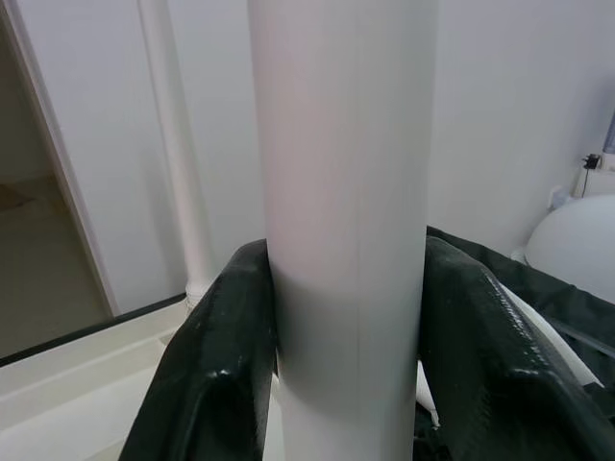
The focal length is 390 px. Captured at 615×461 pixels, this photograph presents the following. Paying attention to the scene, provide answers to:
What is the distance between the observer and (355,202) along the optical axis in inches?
2.57

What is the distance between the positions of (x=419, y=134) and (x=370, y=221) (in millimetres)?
18

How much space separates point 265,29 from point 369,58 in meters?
0.019

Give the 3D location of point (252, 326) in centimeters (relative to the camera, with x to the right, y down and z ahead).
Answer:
(-0.9, 1.5, 6.1)

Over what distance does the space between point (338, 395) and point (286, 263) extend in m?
0.028

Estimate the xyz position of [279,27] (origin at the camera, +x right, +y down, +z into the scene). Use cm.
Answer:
(-0.5, -3.3, 6.3)

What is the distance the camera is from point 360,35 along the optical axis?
0.059 meters

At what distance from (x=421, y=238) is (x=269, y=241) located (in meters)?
0.029

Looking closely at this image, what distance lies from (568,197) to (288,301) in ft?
3.866

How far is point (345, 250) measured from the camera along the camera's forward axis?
0.067 m

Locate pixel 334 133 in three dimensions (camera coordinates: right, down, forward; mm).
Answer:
(4, -16, 63)

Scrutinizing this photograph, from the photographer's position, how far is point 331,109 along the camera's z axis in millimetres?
63

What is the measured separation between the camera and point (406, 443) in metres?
0.086

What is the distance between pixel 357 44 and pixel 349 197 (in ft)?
0.077

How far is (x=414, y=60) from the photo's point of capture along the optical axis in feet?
0.208

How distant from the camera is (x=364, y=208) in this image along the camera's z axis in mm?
66

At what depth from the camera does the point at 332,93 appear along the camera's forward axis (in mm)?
62

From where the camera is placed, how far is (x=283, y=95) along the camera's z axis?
0.216 feet
